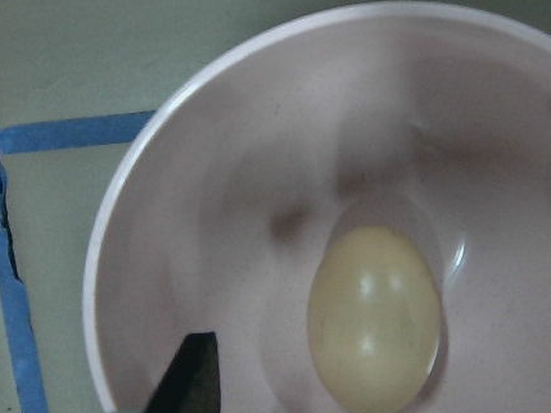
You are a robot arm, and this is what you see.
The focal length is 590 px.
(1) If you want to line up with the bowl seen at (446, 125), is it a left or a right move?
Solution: right
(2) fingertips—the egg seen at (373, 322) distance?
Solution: 0.7 inches
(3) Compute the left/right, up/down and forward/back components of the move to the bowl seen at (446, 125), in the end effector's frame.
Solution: right by 0.8 inches, up by 2.2 inches, forward by 1.6 inches
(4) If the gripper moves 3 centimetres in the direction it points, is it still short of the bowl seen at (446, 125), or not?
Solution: yep
